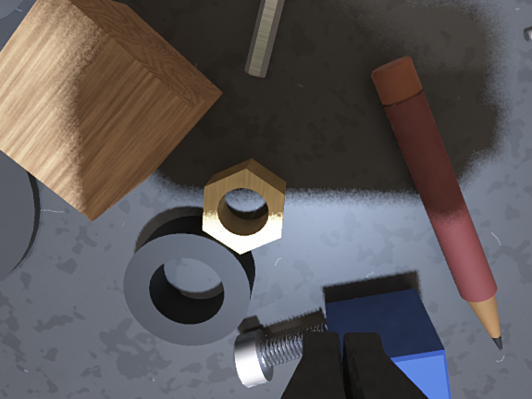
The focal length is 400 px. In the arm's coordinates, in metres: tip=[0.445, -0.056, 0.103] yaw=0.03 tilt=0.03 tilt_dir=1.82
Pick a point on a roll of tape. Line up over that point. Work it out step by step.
Roll of tape: at (179, 308)
Spot straight below the gripper: (323, 217)
Offset right in the picture: about -0.064 m
Offset up in the picture: about -0.041 m
Picture right, in the arm's axes = (cos(yaw), sin(yaw)) = (cos(0.03), sin(0.03)) = (1.000, 0.030)
Picture up, in the arm's axes = (-sin(yaw), cos(yaw)) = (-0.030, 1.000)
Move = offset right * picture right + offset up * picture up = -0.064 * (1.000, 0.030) + (-0.041) * (-0.030, 1.000) = (-0.063, -0.043) m
Target = tip + move = (0.445, -0.056) + (-0.063, -0.043) = (0.382, -0.099) m
Distance to move = sqrt((-0.063)^2 + (-0.043)^2) = 0.076 m
Already lined up (within 0.02 m)? 0.076 >= 0.02, so no
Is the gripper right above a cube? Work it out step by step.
Cube: at (399, 338)
Spot straight below the gripper: (323, 217)
Offset right in the picture: about 0.030 m
Offset up in the picture: about -0.038 m
Picture right, in the arm's axes = (cos(yaw), sin(yaw)) = (cos(0.03), sin(0.03)) = (1.000, 0.030)
Picture up, in the arm's axes = (-sin(yaw), cos(yaw)) = (-0.030, 1.000)
Move = offset right * picture right + offset up * picture up = 0.030 * (1.000, 0.030) + (-0.038) * (-0.030, 1.000) = (0.031, -0.037) m
Target = tip + move = (0.445, -0.056) + (0.031, -0.037) = (0.476, -0.093) m
Distance to move = sqrt(0.031^2 + (-0.037)^2) = 0.048 m
Lined up (within 0.02 m)? 0.048 >= 0.02, so no
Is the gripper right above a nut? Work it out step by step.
Nut: at (235, 226)
Spot straight below the gripper: (323, 217)
Offset right in the picture: about -0.038 m
Offset up in the picture: about -0.001 m
Picture right, in the arm's axes = (cos(yaw), sin(yaw)) = (cos(0.03), sin(0.03)) = (1.000, 0.030)
Picture up, in the arm's axes = (-sin(yaw), cos(yaw)) = (-0.030, 1.000)
Move = offset right * picture right + offset up * picture up = -0.038 * (1.000, 0.030) + (-0.001) * (-0.030, 1.000) = (-0.038, -0.002) m
Target = tip + move = (0.445, -0.056) + (-0.038, -0.002) = (0.407, -0.058) m
Distance to move = sqrt((-0.038)^2 + (-0.002)^2) = 0.038 m
Lined up (within 0.02 m)? 0.038 >= 0.02, so no
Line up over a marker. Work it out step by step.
Marker: at (439, 188)
Spot straight below the gripper: (323, 217)
Offset right in the picture: about 0.045 m
Offset up in the picture: about 0.020 m
Picture right, in the arm's axes = (cos(yaw), sin(yaw)) = (cos(0.03), sin(0.03)) = (1.000, 0.030)
Picture up, in the arm's axes = (-sin(yaw), cos(yaw)) = (-0.030, 1.000)
Move = offset right * picture right + offset up * picture up = 0.045 * (1.000, 0.030) + 0.020 * (-0.030, 1.000) = (0.044, 0.021) m
Target = tip + move = (0.445, -0.056) + (0.044, 0.021) = (0.489, -0.035) m
Distance to move = sqrt(0.044^2 + 0.021^2) = 0.049 m
Already lined up (within 0.02 m)? 0.049 >= 0.02, so no
